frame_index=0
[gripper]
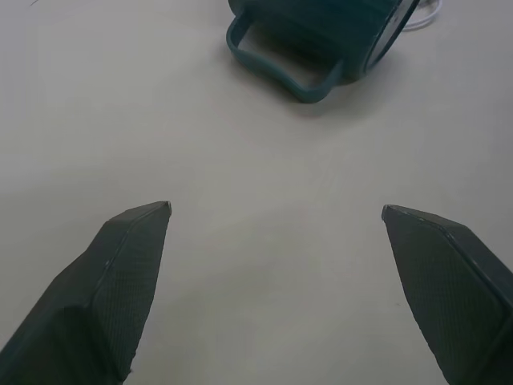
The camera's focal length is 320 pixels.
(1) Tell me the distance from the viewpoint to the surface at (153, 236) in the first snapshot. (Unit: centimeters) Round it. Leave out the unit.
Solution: 9
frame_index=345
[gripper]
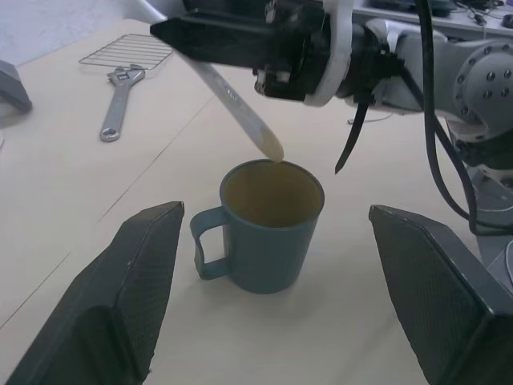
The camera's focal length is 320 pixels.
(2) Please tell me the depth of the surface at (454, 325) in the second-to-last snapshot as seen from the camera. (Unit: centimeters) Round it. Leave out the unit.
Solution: 7
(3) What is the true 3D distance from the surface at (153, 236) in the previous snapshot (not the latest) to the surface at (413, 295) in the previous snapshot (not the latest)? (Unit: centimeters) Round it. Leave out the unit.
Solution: 7
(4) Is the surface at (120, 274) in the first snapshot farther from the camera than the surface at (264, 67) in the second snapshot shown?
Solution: no
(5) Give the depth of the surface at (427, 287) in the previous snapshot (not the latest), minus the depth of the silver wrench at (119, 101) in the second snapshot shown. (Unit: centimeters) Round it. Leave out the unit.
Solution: -43
